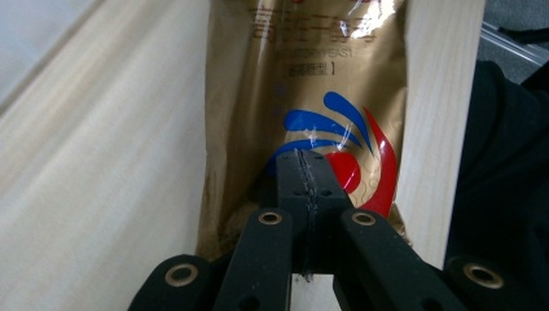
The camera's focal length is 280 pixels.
(1) Between the point at [471, 64] and the point at [232, 53], which is at greater depth?
A. the point at [471, 64]
B. the point at [232, 53]
Solution: A
(2) Answer this for the image: the point at [378, 293] closer to the camera than the point at [301, 236]?
A. Yes
B. No
Solution: A
(3) Can you estimate how far the point at [301, 236] is from the point at [284, 240]?
A. 2.8 cm
B. 1.6 cm
Solution: B
(4) Find the real distance, not the image one, between the point at [491, 127] and the point at [378, 293].
A. 55.8 cm
B. 122.7 cm
C. 25.4 cm
Solution: C
(5) Kindly provide the distance between the point at [232, 53] and the point at [471, 64].
A. 80.1 cm
B. 16.6 cm
C. 175.9 cm
D. 36.5 cm
Solution: B
(6) Checking: how far is the point at [491, 127] from my camera right now?
A. 23.7 cm
B. 16.3 cm
Solution: A
(7) the depth at the point at [20, 73]?
A. 4.2 cm
B. 12.5 cm
C. 2.5 cm
D. 7.2 cm
Solution: B
